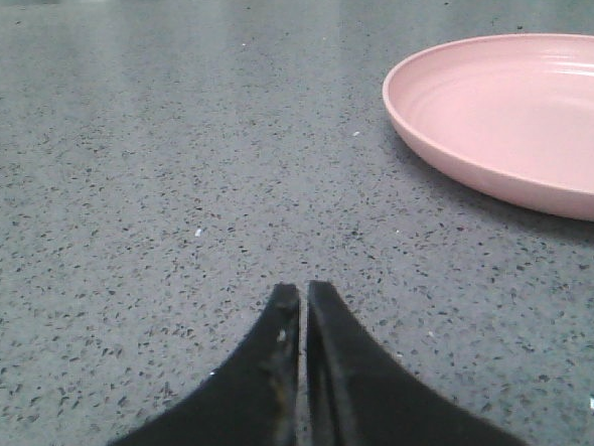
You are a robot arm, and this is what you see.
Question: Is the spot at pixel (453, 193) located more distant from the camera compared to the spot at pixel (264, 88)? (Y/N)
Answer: N

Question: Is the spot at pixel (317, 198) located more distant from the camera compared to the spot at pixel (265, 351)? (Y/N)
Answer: Y

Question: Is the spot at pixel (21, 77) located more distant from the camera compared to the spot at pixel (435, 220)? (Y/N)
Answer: Y

